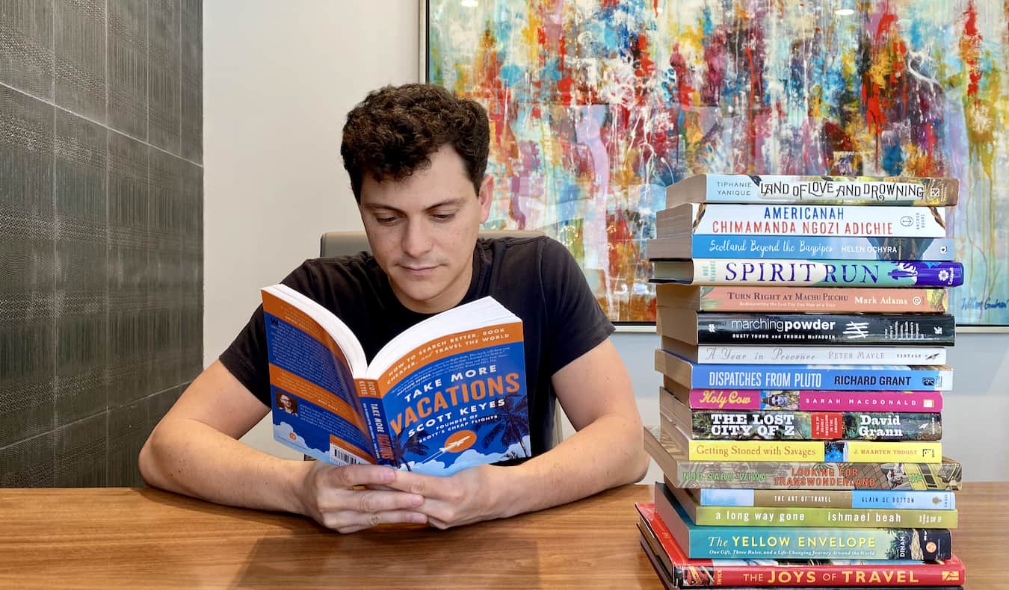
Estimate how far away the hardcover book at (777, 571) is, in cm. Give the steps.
Endpoints: (638, 525), (964, 583)
Real span ≈ 28.7 cm
Apparent span = √((964 - 638)² + (583 - 525)²) = 331 px
Focal length ≈ 790 px
Distance from the camera = focal length × real span / apparent span = 790 × 28.7 / 331 = 68.5 cm
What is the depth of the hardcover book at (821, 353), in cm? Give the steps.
Endpoints: (662, 349), (945, 360)
Real span ≈ 24.8 cm
Apparent span = √((945 - 662)² + (360 - 349)²) = 283 px
Distance from the camera = focal length × real span / apparent span = 790 × 24.8 / 283 = 69.2 cm
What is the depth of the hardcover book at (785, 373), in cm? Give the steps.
Endpoints: (654, 367), (951, 384)
Real span ≈ 26.1 cm
Apparent span = √((951 - 654)² + (384 - 367)²) = 297 px
Distance from the camera = focal length × real span / apparent span = 790 × 26.1 / 297 = 69.4 cm
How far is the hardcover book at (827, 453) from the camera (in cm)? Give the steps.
Endpoints: (683, 451), (942, 453)
Real span ≈ 22.6 cm
Apparent span = √((942 - 683)² + (453 - 451)²) = 259 px
Distance from the camera = focal length × real span / apparent span = 790 × 22.6 / 259 = 68.9 cm
